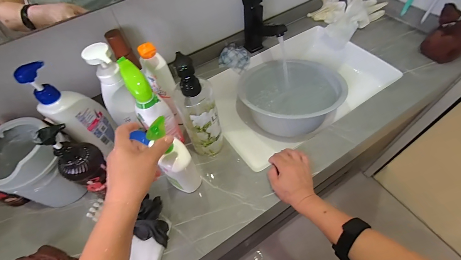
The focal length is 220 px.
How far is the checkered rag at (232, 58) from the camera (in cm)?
73.7
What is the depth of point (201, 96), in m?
0.415
